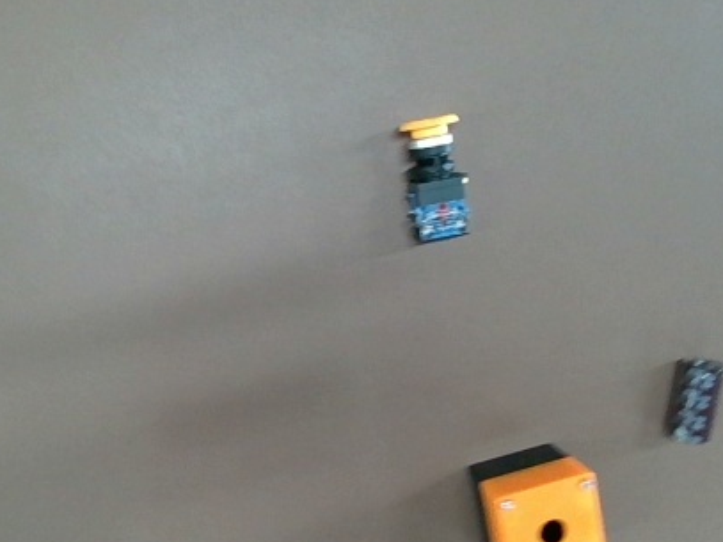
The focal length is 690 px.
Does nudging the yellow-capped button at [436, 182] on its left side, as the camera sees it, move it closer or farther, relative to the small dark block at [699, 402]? Closer.
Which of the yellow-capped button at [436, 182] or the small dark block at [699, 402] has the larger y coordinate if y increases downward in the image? The small dark block.
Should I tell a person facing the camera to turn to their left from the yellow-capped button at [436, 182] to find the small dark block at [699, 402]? Yes.
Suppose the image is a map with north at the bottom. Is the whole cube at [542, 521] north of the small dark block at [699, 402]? Yes.
